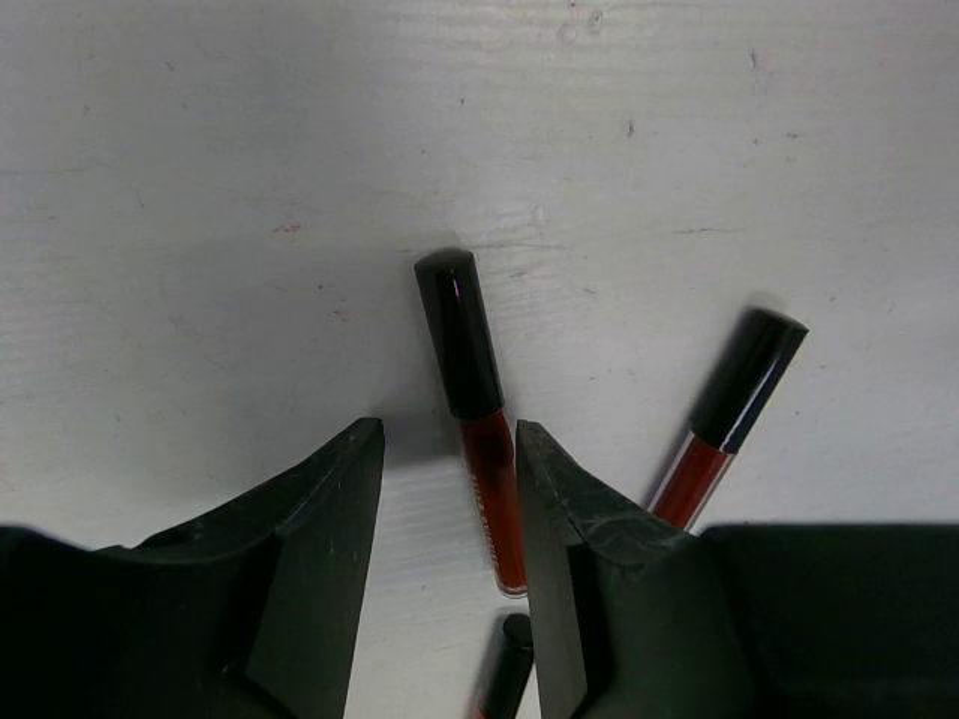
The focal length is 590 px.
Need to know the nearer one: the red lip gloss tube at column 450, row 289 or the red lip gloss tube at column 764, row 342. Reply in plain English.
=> Of the red lip gloss tube at column 450, row 289 and the red lip gloss tube at column 764, row 342, the camera is closer to the red lip gloss tube at column 450, row 289.
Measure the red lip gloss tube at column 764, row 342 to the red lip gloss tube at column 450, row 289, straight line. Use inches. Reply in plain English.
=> Between the red lip gloss tube at column 764, row 342 and the red lip gloss tube at column 450, row 289, the distance is 3.3 in.
